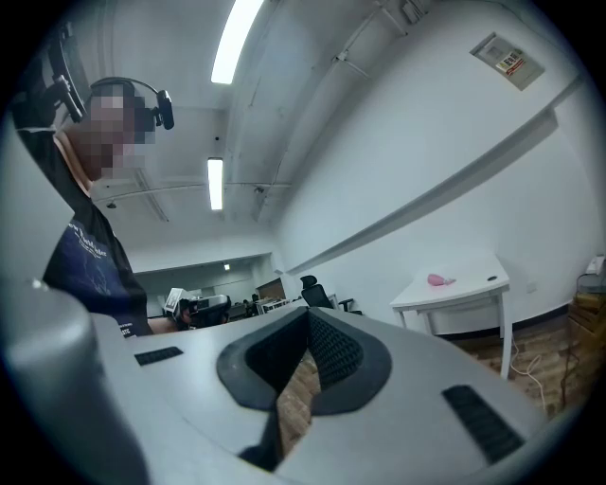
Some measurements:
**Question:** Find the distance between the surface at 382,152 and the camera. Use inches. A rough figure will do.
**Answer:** 47 inches.

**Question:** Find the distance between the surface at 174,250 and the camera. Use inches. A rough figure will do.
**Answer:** 103 inches.

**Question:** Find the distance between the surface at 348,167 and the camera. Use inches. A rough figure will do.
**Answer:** 61 inches.

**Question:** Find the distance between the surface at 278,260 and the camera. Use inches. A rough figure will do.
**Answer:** 142 inches.

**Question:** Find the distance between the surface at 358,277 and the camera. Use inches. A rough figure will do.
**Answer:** 72 inches.

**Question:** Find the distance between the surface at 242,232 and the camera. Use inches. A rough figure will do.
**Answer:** 138 inches.

